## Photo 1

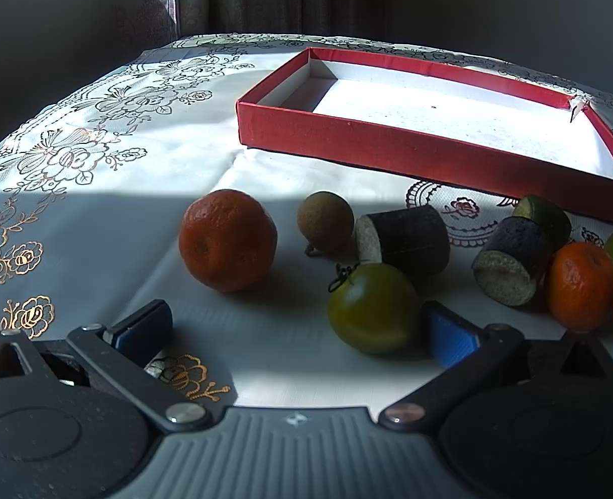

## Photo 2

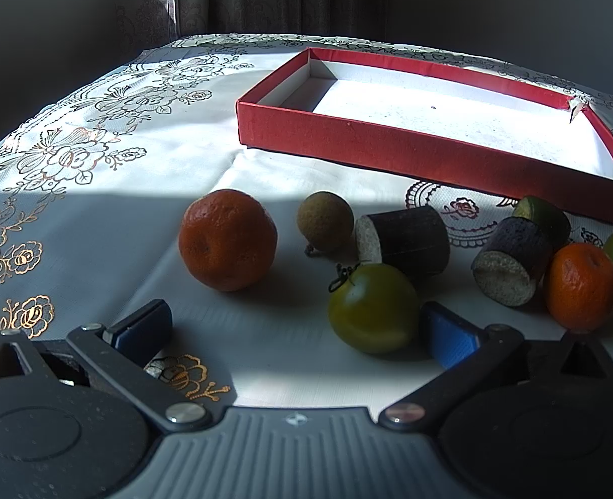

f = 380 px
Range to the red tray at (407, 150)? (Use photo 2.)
about 22.5 cm

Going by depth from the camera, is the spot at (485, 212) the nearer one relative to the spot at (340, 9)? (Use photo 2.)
yep

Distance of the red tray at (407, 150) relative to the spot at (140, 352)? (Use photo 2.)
about 19.0 cm

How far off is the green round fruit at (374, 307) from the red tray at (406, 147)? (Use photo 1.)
about 13.1 cm

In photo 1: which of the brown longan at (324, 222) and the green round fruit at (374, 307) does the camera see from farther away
the brown longan

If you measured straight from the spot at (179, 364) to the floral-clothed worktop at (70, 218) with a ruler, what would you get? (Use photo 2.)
about 13.3 cm

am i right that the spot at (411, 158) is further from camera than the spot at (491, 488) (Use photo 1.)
yep

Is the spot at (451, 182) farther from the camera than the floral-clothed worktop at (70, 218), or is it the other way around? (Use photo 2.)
the spot at (451, 182)

